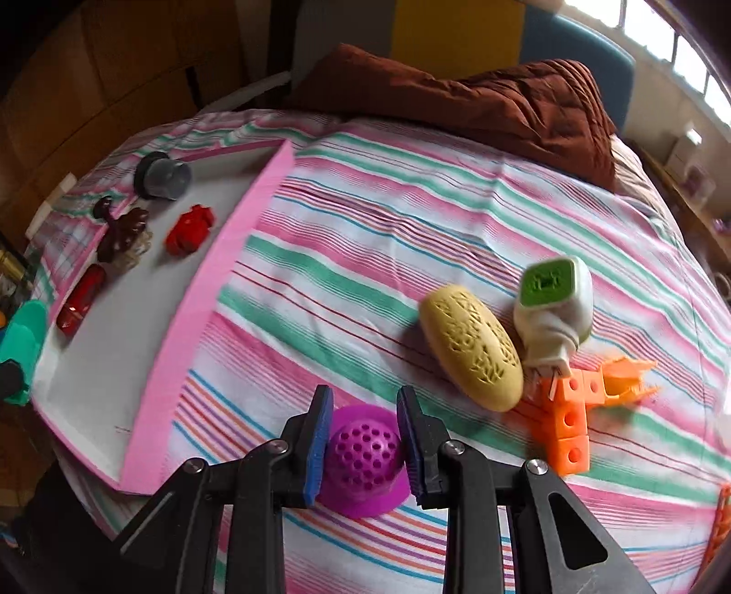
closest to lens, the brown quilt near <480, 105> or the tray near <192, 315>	tray
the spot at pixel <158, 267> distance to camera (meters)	0.180
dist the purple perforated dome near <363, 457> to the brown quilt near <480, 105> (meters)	0.363
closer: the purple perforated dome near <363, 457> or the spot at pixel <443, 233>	purple perforated dome near <363, 457>
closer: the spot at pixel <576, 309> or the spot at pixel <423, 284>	spot at pixel <576, 309>
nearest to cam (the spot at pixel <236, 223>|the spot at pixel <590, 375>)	spot at pixel <590, 375>
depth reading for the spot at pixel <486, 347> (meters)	0.123
